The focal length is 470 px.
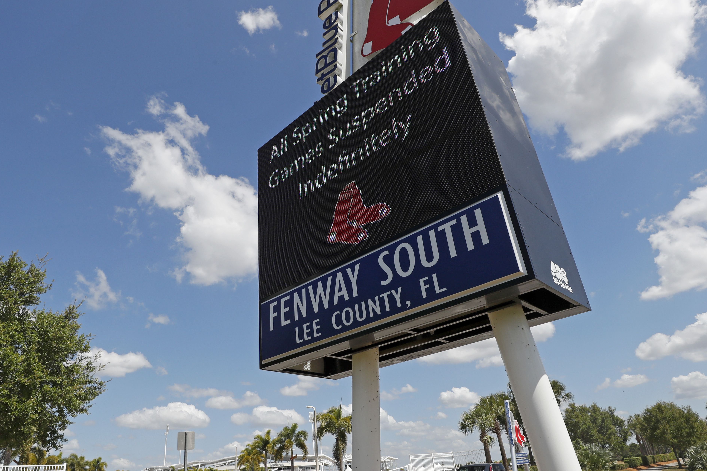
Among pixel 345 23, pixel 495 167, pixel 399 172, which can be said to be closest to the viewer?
pixel 495 167

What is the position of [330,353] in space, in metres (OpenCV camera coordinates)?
(-0.33, 1.66, 6.57)

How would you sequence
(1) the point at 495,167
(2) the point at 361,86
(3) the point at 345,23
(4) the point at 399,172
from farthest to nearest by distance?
1. (3) the point at 345,23
2. (2) the point at 361,86
3. (4) the point at 399,172
4. (1) the point at 495,167

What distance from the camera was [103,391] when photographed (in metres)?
16.2

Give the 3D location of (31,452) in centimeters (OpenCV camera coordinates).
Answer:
(-2637, 1777, 3574)

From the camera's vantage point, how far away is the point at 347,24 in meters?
10.7

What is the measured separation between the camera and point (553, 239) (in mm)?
5488

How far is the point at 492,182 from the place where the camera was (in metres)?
5.19

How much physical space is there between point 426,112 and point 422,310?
2638 mm

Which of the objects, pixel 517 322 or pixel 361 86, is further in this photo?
pixel 361 86

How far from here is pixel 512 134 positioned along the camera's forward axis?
19.9 ft

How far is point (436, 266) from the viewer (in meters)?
5.27

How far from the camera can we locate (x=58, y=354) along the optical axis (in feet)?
47.5

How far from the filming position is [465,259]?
16.5ft

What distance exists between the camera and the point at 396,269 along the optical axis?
566cm

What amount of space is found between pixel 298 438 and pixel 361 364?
178 ft

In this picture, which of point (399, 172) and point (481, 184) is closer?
point (481, 184)

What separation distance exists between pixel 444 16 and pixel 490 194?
2845mm

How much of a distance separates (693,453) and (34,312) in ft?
124

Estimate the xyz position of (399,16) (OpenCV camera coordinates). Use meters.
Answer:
(0.80, -3.96, 8.58)

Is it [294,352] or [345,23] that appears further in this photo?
[345,23]

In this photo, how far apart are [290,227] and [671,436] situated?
213 ft

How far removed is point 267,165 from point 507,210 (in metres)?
4.88
